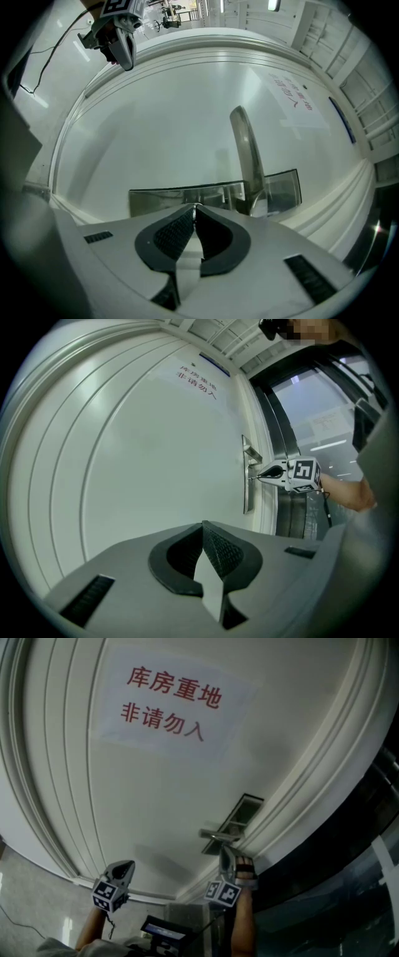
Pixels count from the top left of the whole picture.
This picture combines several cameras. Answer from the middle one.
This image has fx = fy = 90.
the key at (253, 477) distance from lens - 36.4 cm
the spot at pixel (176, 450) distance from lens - 20.5 cm
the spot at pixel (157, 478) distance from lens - 17.4 cm
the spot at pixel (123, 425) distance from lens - 14.3 cm
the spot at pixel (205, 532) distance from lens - 9.5 cm
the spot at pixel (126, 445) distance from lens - 14.7 cm
